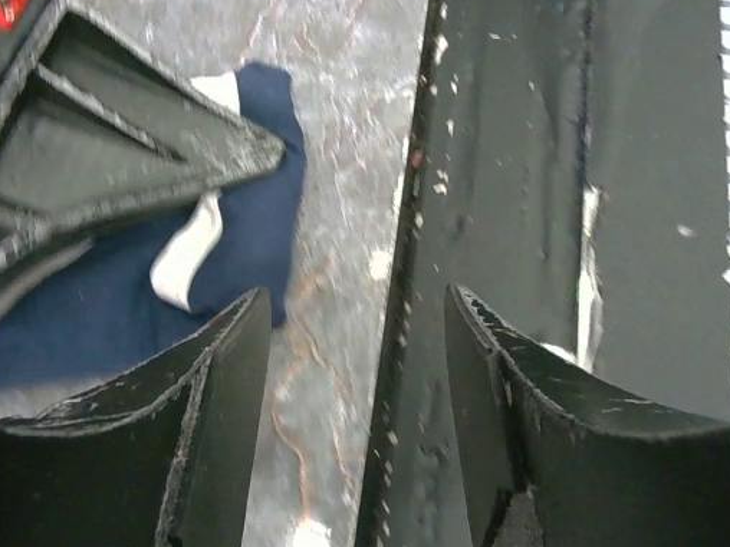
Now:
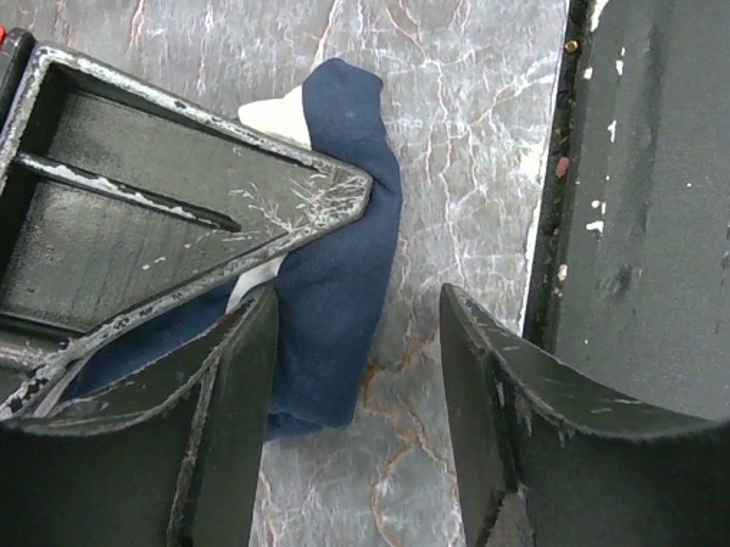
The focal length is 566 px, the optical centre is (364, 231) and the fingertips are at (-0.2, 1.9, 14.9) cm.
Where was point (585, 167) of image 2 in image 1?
[433, 149]
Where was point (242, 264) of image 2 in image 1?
[187, 187]
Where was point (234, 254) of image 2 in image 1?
[181, 179]
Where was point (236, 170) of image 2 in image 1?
[185, 119]
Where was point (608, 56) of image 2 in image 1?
[447, 81]
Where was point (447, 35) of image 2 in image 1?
[338, 59]
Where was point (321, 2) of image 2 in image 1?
[244, 29]
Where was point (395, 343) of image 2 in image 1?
[296, 277]
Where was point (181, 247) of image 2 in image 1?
[142, 171]
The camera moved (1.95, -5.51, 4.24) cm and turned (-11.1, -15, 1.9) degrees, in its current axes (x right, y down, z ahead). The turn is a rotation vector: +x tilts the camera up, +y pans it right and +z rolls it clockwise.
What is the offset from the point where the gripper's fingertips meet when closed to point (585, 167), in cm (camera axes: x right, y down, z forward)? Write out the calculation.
In image 1: (433, 149)
Lens distortion: small
With the camera's turn undone = (433, 149) rotated by (11.1, 15, -1.9) degrees = (595, 16)
Parallax in y = 16 - 167 = -151 px
Pixels from centre = 16 - 231 = -215 px
Depth = (focal length * move down - pixels from centre * move ahead) / parallax = (566 * (-5.51) - (-215) * 4.24) / (-151) = (-3118.66 - (-911.6)) / (-151) = -2207.06 / (-151) = 14.6 cm
Right of the camera = (x - centre x) * depth / focal length = (585 - 364) * 14.6 / 566 = 5.7 cm
Down from the camera = (y - centre y) * depth / focal length = (167 - 231) * 14.6 / 566 = -1.7 cm
From the fingertips = (right, down, depth) - fingertips = (5.7, -1.7, 14.6) - (-0.2, 1.9, 14.9) = (5.9, -3.6, -0.3) cm
Between the fingers? no
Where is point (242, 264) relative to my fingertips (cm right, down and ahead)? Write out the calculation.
In image 1: (187, 187)
Lens distortion: small
With the camera's turn undone = (187, 187) rotated by (11.1, 15, -1.9) degrees = (335, 81)
Parallax in y = 81 - 264 = -183 px
Pixels from centre = 81 - 231 = -150 px
Depth = (focal length * move down - pixels from centre * move ahead) / parallax = (566 * (-5.51) - (-150) * 4.24) / (-183) = (-3118.66 - (-636)) / (-183) = -2482.66 / (-183) = 13.6 cm
Right of the camera = (x - centre x) * depth / focal length = (242 - 364) * 13.6 / 566 = -2.9 cm
Down from the camera = (y - centre y) * depth / focal length = (264 - 231) * 13.6 / 566 = 0.8 cm
From the fingertips = (right, down, depth) - fingertips = (-2.9, 0.8, 13.6) - (-0.2, 1.9, 14.9) = (-2.7, -1.1, -1.3) cm
Between the fingers? maybe
